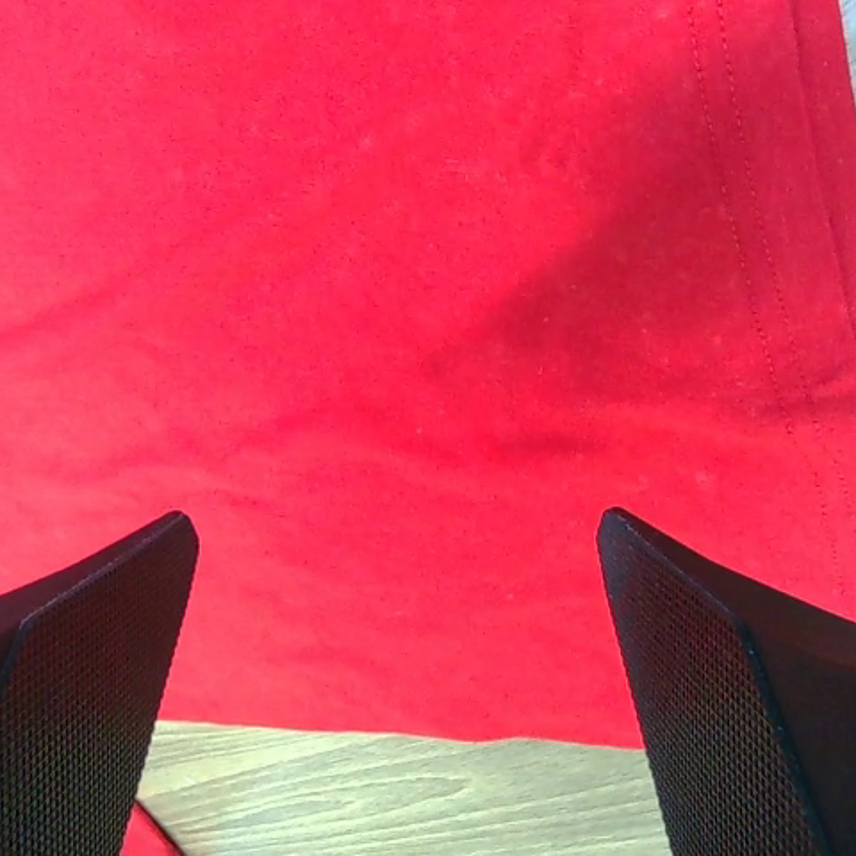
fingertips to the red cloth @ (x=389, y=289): 84 millimetres
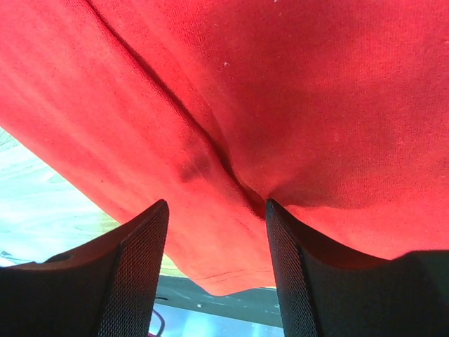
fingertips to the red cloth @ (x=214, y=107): 56 millimetres
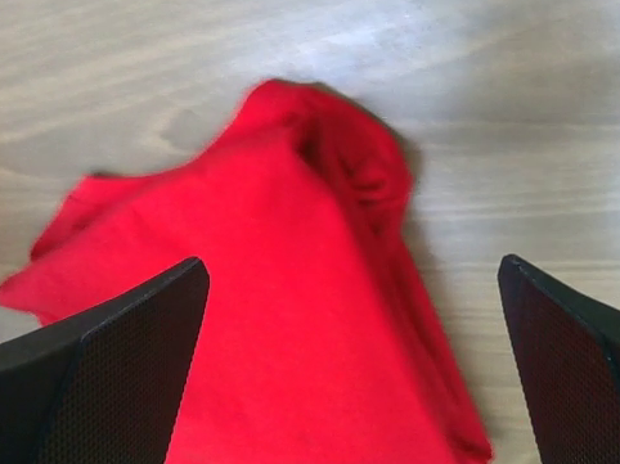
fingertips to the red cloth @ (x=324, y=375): 134 millimetres
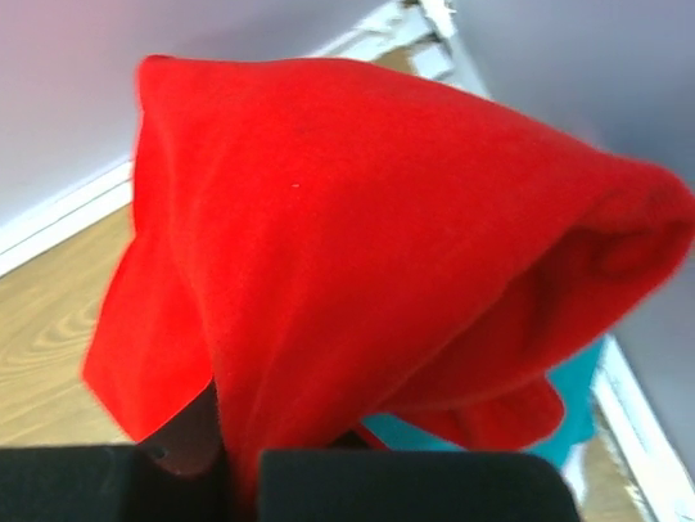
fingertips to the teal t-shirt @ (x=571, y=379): 129 millimetres
